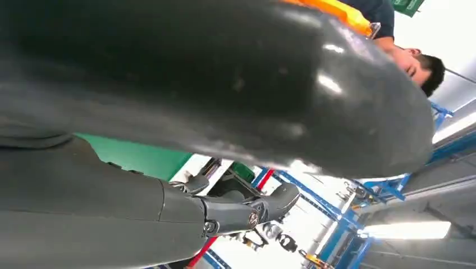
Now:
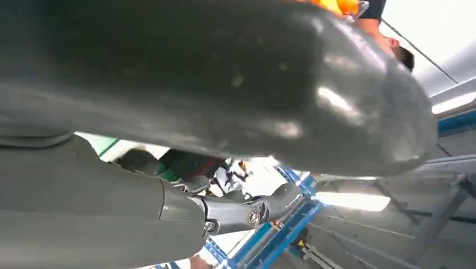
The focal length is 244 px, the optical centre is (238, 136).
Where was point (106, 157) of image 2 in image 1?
hidden
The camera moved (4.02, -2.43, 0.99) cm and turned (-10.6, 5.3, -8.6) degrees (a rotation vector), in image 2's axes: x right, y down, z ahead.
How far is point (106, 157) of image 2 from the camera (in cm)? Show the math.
In image 1: hidden, so can't triangulate
Estimated depth ~ 88.6 cm
